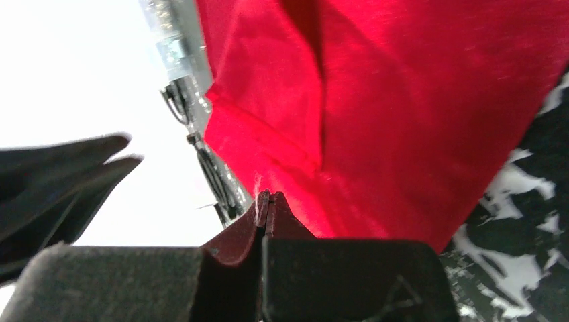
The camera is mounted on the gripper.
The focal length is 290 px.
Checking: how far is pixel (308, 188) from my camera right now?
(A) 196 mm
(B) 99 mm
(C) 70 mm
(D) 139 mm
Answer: (A) 196 mm
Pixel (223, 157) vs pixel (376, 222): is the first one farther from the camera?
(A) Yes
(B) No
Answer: (A) Yes
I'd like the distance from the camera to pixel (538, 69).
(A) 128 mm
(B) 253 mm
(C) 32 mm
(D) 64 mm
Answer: (D) 64 mm
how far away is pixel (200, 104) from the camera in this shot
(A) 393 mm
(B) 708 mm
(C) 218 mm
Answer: (A) 393 mm
